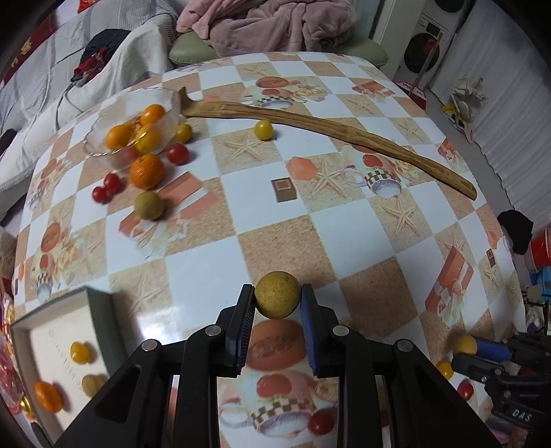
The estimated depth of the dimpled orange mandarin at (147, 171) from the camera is 0.166 m.
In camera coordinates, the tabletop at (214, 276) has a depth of 0.160 m.
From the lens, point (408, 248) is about 0.182 m away.
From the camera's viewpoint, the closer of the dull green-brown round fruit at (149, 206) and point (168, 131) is the dull green-brown round fruit at (149, 206).
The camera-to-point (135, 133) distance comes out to 0.187 m.
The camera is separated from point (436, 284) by 0.169 m.
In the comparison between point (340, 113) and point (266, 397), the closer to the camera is point (266, 397).
